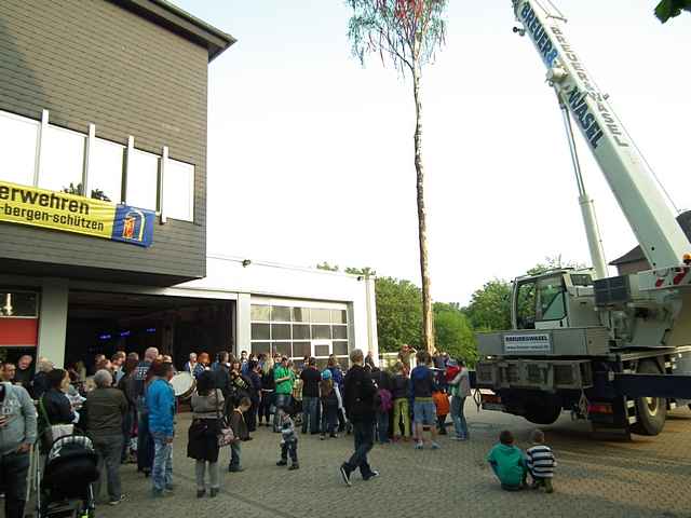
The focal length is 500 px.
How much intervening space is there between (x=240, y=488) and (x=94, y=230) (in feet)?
25.6

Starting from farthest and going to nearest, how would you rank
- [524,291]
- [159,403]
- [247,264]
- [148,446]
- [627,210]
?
[247,264] → [524,291] → [627,210] → [148,446] → [159,403]

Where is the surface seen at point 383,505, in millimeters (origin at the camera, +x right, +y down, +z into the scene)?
(465, 2993, 6125)

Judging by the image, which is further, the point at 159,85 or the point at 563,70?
the point at 159,85

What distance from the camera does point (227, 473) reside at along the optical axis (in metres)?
8.01

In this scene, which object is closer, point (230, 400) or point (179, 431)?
point (230, 400)

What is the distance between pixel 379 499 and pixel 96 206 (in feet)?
31.8

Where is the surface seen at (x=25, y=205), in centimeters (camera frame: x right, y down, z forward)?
(-696, -116, 1097)

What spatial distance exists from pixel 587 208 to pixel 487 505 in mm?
7105

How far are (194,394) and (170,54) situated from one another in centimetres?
1145

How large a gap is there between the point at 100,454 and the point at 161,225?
816 centimetres

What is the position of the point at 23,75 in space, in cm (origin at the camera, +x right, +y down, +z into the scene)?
(-732, -418, 1147)

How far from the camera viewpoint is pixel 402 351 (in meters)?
11.3

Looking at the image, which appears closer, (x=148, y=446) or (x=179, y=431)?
(x=148, y=446)

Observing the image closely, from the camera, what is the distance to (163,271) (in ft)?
44.1

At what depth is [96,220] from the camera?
12.1 metres

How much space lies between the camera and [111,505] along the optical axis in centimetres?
639

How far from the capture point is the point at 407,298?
69.3 metres

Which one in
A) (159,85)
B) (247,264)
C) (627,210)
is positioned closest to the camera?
(627,210)

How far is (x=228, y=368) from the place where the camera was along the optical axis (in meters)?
10.1

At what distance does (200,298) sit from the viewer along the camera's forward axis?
17.1 metres

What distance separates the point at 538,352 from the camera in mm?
9484

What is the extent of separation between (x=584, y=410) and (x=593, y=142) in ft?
17.1
